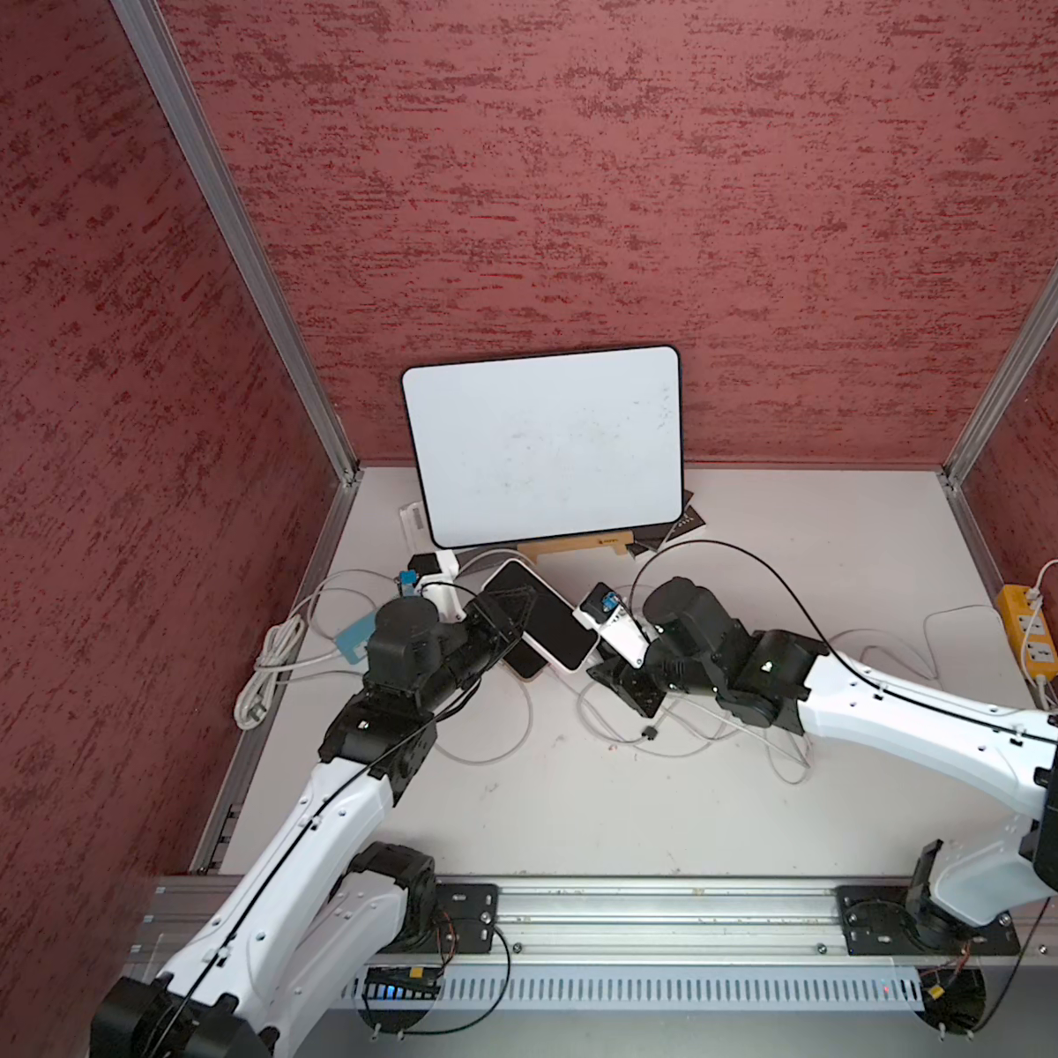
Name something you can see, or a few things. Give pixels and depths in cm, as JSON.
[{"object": "white usb-c charging cable", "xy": [528, 699], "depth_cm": 93.5}, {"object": "white whiteboard black frame", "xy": [528, 445], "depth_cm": 99.2}, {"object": "white blue-strip power cord", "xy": [286, 633], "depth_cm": 99.9}]
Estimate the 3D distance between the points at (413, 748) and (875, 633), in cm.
72.9
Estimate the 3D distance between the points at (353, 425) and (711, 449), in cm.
68.2
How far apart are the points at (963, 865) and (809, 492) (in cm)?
73.6
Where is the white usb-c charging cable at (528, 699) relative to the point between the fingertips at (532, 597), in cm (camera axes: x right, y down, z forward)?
-2.8, 16.8, 15.8
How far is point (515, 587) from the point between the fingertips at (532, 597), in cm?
2.6
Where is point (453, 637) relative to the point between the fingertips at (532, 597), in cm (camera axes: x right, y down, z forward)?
-6.8, 3.1, -10.3
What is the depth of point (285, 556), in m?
1.061
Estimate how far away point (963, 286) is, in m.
0.982
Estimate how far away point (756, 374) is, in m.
1.108
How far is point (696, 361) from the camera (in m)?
1.088
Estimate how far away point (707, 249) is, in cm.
93.3
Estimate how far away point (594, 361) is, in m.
0.948
